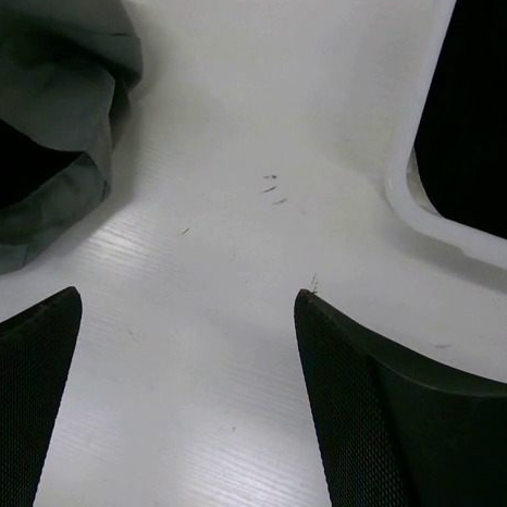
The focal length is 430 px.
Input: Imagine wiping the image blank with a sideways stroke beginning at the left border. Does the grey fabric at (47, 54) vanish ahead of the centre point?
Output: yes
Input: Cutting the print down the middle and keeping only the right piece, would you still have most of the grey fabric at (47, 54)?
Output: no
